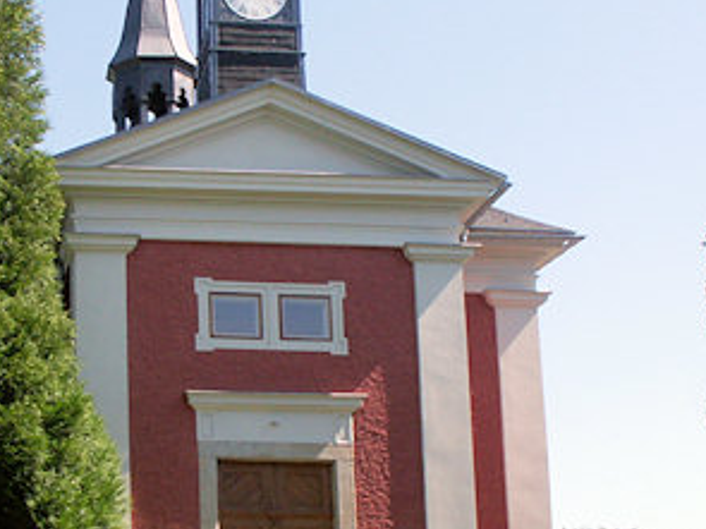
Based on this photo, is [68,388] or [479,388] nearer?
[68,388]

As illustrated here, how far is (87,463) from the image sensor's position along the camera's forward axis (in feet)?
65.5

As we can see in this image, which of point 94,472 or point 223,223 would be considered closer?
point 94,472

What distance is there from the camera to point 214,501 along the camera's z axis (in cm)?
2267

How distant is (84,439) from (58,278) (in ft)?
10.8

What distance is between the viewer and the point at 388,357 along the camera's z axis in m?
23.8

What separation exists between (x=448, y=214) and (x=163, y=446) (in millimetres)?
5342

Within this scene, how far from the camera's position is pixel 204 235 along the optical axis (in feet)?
77.9

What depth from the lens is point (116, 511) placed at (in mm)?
20347

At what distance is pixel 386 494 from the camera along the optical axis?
23.3 m

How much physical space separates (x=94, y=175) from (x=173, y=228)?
1317mm

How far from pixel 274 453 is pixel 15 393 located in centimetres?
449

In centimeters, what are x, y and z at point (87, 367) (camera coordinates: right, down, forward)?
(-357, 138, 2284)

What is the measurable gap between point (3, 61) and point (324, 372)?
19.9 feet

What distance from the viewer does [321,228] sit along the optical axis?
2410 centimetres

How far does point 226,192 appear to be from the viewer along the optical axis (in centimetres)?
2371

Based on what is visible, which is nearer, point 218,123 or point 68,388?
point 68,388

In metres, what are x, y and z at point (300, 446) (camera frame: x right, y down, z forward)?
(-0.72, 2.47, 23.12)

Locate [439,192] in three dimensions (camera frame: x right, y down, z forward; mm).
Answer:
(1232, -1028, 24326)

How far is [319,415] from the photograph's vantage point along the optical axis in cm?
2331

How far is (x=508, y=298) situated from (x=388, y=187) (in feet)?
9.49
